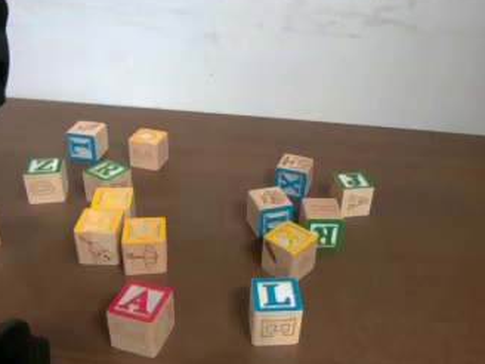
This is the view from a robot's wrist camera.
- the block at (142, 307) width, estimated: 4.0cm
